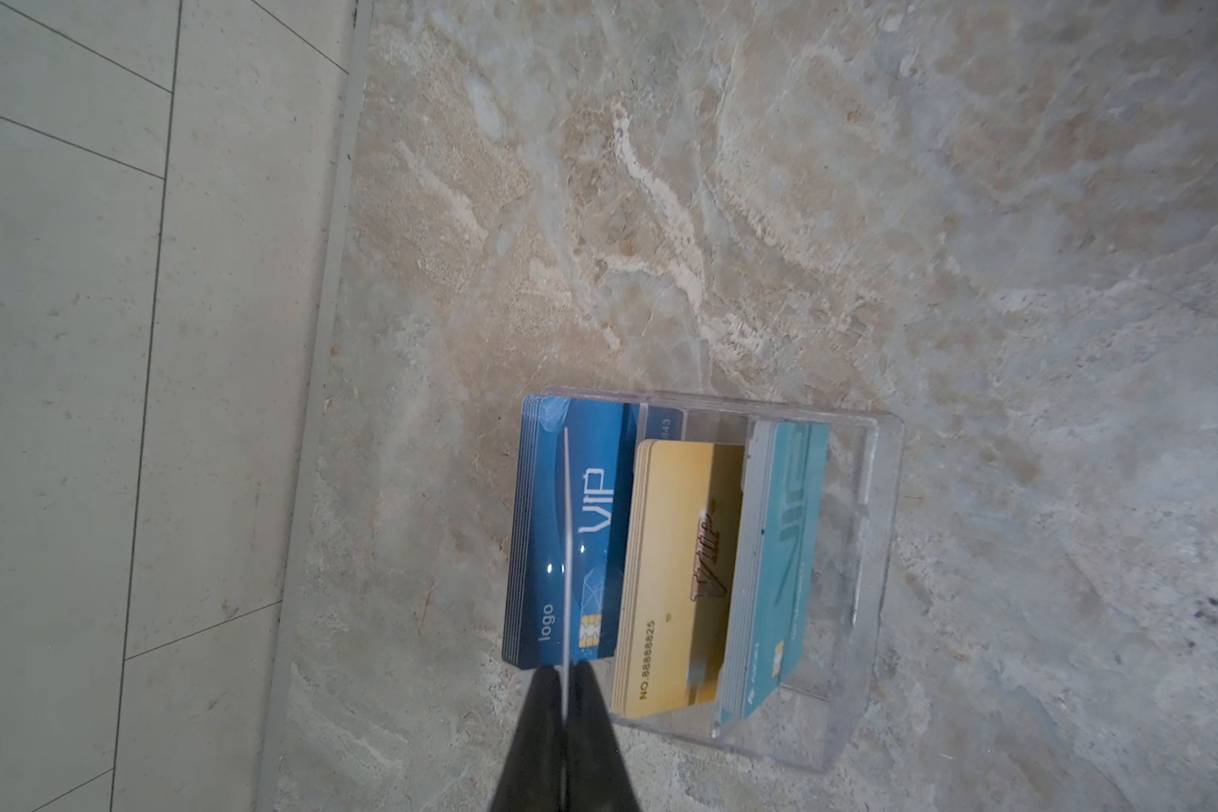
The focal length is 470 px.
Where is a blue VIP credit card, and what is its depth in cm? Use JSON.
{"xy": [597, 454], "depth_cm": 15.7}
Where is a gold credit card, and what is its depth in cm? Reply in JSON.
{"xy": [686, 489], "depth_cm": 15.2}
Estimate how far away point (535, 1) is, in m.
0.228
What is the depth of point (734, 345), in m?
0.195
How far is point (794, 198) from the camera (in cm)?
18.5
